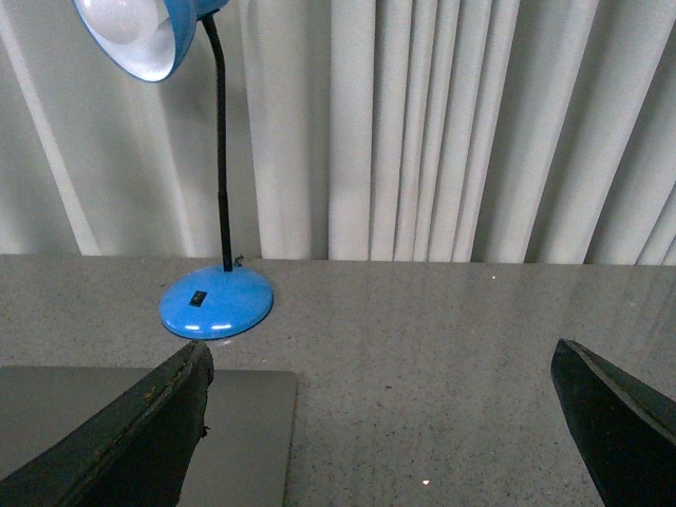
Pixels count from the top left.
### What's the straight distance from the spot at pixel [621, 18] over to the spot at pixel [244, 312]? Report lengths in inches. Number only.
21.5

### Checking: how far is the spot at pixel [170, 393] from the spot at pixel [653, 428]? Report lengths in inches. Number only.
3.4

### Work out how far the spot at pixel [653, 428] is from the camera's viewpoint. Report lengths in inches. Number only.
2.8

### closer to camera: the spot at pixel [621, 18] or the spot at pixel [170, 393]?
spot at pixel [170, 393]

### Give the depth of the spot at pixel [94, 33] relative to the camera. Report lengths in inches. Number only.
14.3

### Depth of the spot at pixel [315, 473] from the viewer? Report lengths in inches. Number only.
13.4

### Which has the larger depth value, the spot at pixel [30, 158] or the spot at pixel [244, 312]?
spot at pixel [30, 158]

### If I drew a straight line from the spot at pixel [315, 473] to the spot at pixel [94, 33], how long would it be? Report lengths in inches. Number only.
16.5

